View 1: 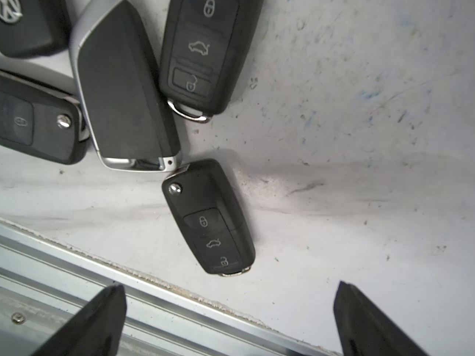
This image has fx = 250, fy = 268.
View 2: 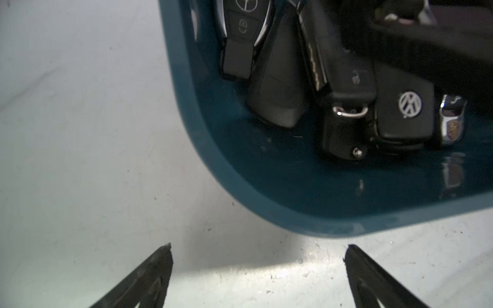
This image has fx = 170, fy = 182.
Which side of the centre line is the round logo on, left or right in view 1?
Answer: left
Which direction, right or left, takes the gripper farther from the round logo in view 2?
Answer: left
